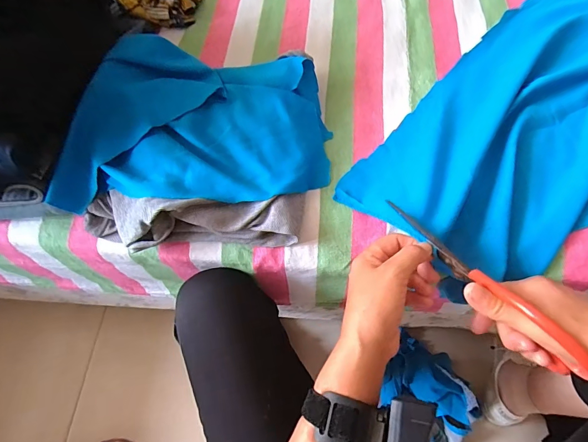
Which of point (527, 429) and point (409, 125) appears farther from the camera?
point (527, 429)

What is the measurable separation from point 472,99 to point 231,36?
13.62 inches

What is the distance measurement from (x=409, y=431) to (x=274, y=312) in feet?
0.77

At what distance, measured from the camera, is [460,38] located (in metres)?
0.50

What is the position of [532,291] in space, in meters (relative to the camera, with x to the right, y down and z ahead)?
(0.190, 0.057, 0.284)

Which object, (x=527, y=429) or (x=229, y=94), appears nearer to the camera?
(x=229, y=94)

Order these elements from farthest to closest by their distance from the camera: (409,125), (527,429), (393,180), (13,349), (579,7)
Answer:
(13,349), (527,429), (579,7), (409,125), (393,180)

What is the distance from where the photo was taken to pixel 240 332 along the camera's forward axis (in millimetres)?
433

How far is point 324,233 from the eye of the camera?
39.4 centimetres

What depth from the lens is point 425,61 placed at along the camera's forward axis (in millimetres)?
480

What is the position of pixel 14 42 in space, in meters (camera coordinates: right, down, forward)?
(-0.253, -0.162, 0.322)

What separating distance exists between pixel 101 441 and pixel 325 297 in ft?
2.11

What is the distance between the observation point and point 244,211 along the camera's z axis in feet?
1.27

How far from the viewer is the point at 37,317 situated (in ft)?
3.18

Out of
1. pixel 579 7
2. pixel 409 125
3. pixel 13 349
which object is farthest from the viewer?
pixel 13 349

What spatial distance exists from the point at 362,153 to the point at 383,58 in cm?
16.2

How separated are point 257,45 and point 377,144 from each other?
0.24 m

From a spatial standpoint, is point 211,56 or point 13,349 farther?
point 13,349

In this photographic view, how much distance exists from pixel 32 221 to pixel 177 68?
0.26 meters

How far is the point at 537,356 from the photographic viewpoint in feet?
0.96

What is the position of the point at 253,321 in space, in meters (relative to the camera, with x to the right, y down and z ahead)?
(-0.051, 0.126, 0.447)

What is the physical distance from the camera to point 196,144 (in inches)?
15.56

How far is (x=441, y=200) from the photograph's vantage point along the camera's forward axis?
36.6cm
